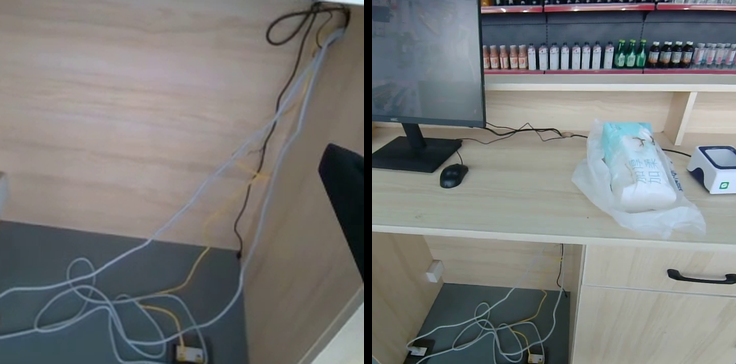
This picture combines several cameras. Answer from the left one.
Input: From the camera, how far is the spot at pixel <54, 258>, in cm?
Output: 127.1
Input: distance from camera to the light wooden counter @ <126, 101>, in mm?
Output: 1044
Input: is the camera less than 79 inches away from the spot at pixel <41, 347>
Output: yes
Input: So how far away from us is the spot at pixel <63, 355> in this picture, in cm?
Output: 110.8
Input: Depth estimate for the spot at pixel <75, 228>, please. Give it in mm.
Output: 1353
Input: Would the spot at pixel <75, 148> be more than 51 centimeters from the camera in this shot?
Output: yes
